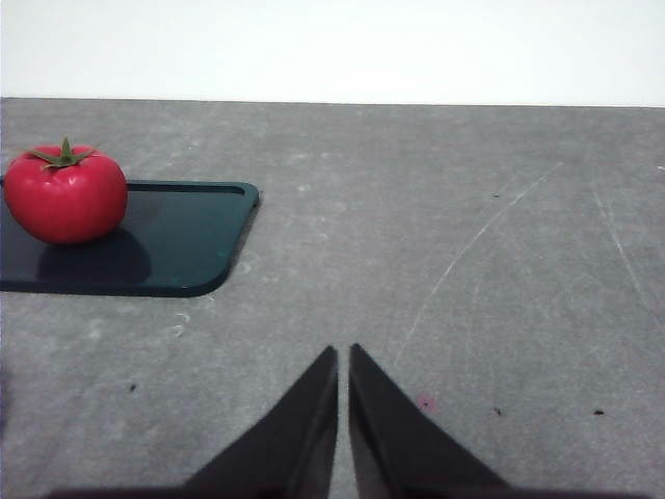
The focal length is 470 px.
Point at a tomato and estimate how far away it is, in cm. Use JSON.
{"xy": [65, 192], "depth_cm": 32.9}
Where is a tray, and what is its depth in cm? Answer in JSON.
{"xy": [174, 243], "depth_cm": 36.7}
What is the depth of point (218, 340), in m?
0.287
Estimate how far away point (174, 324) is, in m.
0.298
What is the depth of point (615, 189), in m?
0.459
